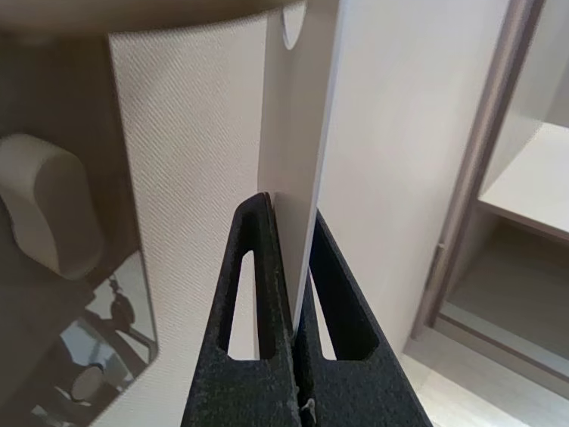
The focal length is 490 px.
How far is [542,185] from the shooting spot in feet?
3.60

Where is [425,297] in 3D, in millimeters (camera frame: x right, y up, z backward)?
(321, -194, -1167)

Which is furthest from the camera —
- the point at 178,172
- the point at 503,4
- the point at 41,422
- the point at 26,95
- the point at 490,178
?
the point at 490,178

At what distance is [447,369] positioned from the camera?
3.815 feet

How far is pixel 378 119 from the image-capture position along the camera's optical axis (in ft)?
1.58

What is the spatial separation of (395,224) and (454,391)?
61.8cm

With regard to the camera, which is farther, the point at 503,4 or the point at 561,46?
the point at 561,46

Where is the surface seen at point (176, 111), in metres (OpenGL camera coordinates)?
(-0.049, 0.046, -0.222)

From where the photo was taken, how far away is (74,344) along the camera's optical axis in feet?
0.55

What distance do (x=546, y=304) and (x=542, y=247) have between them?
209mm

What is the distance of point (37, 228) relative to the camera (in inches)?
4.64

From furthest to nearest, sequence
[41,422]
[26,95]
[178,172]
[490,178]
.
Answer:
[490,178] → [178,172] → [41,422] → [26,95]

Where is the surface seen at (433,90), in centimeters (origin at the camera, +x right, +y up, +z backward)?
(17.6, 14.6, -61.8)

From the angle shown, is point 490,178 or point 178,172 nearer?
point 178,172

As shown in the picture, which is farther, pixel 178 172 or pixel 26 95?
pixel 178 172

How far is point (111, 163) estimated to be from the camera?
153mm

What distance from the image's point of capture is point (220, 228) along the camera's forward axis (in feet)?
0.93

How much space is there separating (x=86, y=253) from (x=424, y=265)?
972mm

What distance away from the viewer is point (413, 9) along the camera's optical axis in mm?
463

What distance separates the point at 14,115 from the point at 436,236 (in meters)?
1.00

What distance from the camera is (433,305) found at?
1.24m

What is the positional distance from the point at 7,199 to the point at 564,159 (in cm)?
125.5

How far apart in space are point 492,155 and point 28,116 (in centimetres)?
99.4
